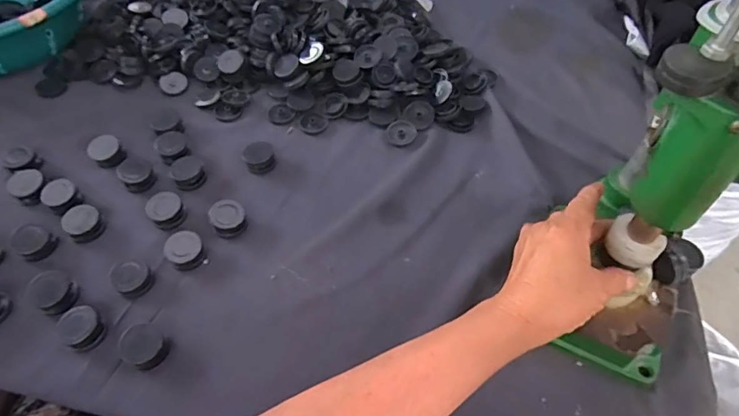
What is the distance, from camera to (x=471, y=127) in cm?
57.6

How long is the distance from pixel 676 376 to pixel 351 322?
0.271 metres

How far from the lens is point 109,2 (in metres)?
0.730

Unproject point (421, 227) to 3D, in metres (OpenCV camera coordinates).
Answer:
(0.051, 0.019, 0.486)

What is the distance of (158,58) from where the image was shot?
2.069 ft

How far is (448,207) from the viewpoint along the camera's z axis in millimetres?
505

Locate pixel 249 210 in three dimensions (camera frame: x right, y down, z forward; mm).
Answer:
(-122, 3, 495)

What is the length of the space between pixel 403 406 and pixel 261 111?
40.5 centimetres

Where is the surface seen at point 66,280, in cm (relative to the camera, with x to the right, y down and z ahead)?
(-26.5, 6.3, 42.8)

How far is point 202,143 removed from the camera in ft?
1.802

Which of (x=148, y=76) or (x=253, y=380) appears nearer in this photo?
(x=253, y=380)

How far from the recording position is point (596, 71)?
638 millimetres

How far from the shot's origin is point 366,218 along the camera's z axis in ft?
1.612

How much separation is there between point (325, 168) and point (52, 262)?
10.92 inches

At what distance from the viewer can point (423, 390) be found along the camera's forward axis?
31.1 centimetres

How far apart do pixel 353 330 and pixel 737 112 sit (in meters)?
0.306

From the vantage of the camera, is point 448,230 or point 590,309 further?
point 448,230

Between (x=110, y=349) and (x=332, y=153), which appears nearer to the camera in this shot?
(x=110, y=349)

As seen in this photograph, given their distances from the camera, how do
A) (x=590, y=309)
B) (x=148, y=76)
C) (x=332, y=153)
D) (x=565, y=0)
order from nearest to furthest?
1. (x=590, y=309)
2. (x=332, y=153)
3. (x=148, y=76)
4. (x=565, y=0)

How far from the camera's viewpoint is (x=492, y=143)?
56.4 cm

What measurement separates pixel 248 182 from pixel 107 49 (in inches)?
12.01

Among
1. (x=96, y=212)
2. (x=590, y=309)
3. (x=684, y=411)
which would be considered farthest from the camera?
(x=96, y=212)

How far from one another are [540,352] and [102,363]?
35.9 centimetres
